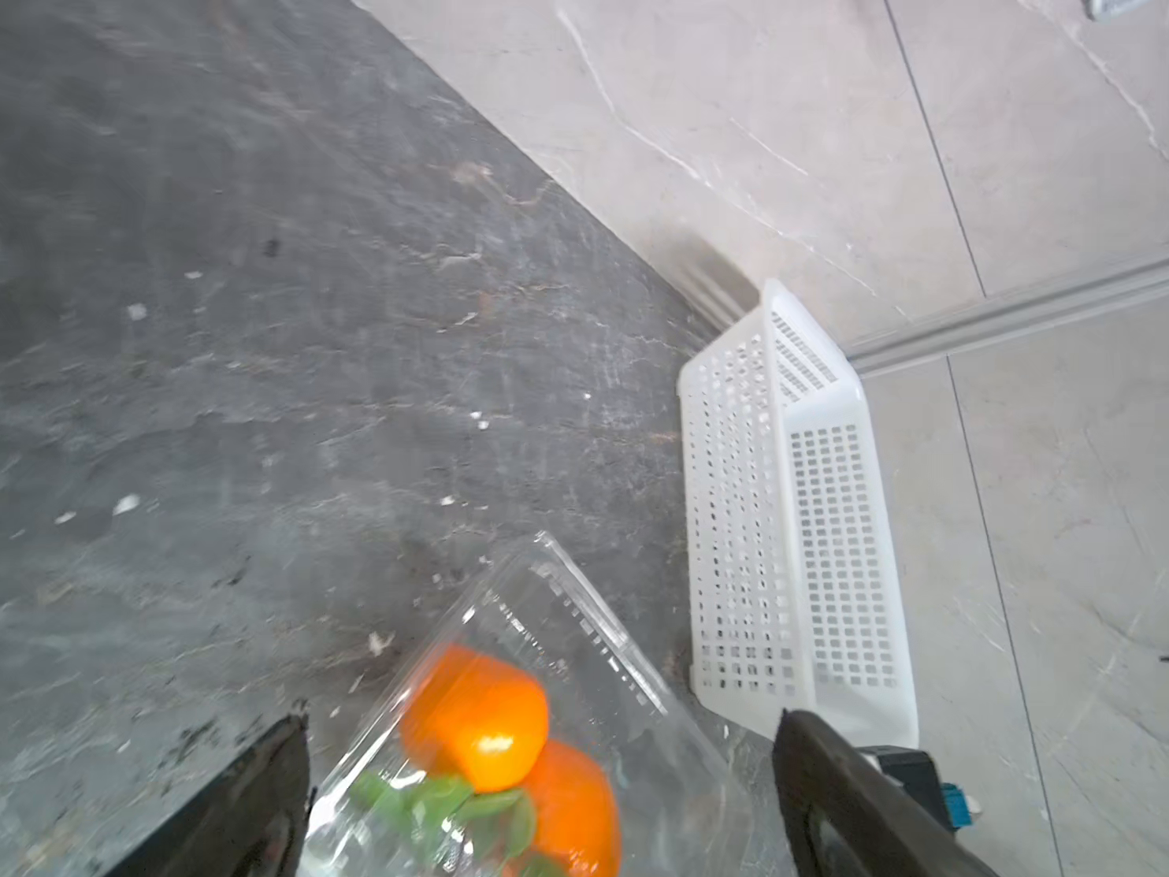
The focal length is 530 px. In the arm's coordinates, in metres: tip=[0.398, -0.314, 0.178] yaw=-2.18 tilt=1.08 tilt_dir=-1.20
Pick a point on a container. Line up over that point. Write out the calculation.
Container: at (531, 615)
Going straight down, the gripper lands at: (239, 707)
Gap right in the picture ≈ 0.151 m
Gap up in the picture ≈ 0.038 m
Picture right, in the arm's axes = (cos(yaw), sin(yaw)) = (cos(-2.18), sin(-2.18)) = (-0.572, -0.820)
Picture up, in the arm's axes = (-sin(yaw), cos(yaw)) = (0.820, -0.572)
Move = gap right × picture right + gap up × picture up = 0.151 × (-0.572, -0.820) + 0.038 × (0.820, -0.572) = (-0.055, -0.146) m
New position = tip + move = (0.398, -0.314) + (-0.055, -0.146) = (0.343, -0.460) m
Length of the move = √((-0.055)² + (-0.146)²) = 0.156 m
Lined up before the move (within 0.02 m)? 0.156 ≥ 0.02, so no
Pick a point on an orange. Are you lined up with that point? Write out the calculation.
Orange: at (473, 730)
Going straight down, the gripper lands at: (239, 707)
Gap right in the picture ≈ 0.072 m
Gap up in the picture ≈ -0.010 m
Picture right, in the arm's axes = (cos(yaw), sin(yaw)) = (cos(-2.18), sin(-2.18)) = (-0.572, -0.820)
Picture up, in the arm's axes = (-sin(yaw), cos(yaw)) = (0.820, -0.572)
Move = gap right × picture right + gap up × picture up = 0.072 × (-0.572, -0.820) + (-0.010) × (0.820, -0.572) = (-0.049, -0.053) m
New position = tip + move = (0.398, -0.314) + (-0.049, -0.053) = (0.349, -0.367) m
Length of the move = √((-0.049)² + (-0.053)²) = 0.072 m
Lined up (within 0.02 m)? 0.072 ≥ 0.02, so no
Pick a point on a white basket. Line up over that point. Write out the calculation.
White basket: at (799, 628)
Going straight down, the gripper lands at: (239, 707)
Gap right in the picture ≈ 0.285 m
Gap up in the picture ≈ 0.032 m
Picture right, in the arm's axes = (cos(yaw), sin(yaw)) = (cos(-2.18), sin(-2.18)) = (-0.572, -0.820)
Picture up, in the arm's axes = (-sin(yaw), cos(yaw)) = (0.820, -0.572)
Move = gap right × picture right + gap up × picture up = 0.285 × (-0.572, -0.820) + 0.032 × (0.820, -0.572) = (-0.137, -0.252) m
New position = tip + move = (0.398, -0.314) + (-0.137, -0.252) = (0.261, -0.566) m
Length of the move = √((-0.137)² + (-0.252)²) = 0.287 m
Lined up before the move (within 0.02 m)? 0.287 ≥ 0.02, so no
